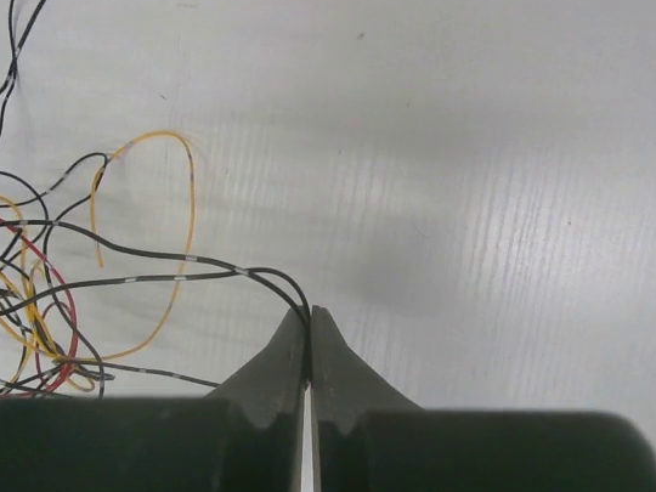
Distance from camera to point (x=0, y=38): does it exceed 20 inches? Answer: No
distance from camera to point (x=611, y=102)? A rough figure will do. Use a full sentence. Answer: From the lens, point (x=611, y=102) is about 0.20 metres away.
